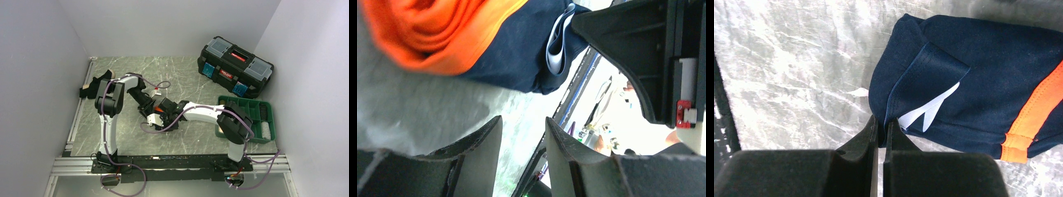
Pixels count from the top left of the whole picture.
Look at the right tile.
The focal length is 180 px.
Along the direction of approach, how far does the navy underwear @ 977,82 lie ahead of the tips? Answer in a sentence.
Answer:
Along where the gripper points, the separation between its tips and the navy underwear @ 977,82 is 0.015 metres.
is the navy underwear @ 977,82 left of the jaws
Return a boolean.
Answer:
false
